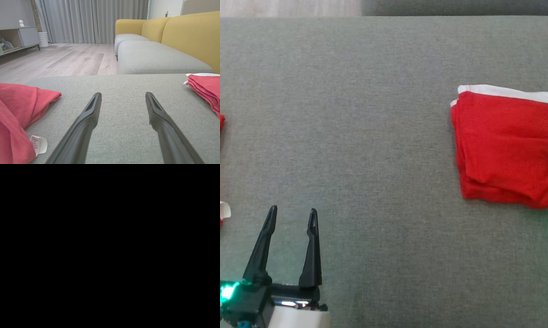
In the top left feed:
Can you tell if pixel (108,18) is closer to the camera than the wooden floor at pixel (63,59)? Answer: No.
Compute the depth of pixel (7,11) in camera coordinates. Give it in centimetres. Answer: 222.2 centimetres.
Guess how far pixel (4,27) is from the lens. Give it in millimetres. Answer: 2186 millimetres.
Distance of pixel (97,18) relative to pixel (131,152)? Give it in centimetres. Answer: 366.0 centimetres.
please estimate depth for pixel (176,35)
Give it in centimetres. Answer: 113.8 centimetres.
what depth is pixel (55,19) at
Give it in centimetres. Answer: 331.4 centimetres.
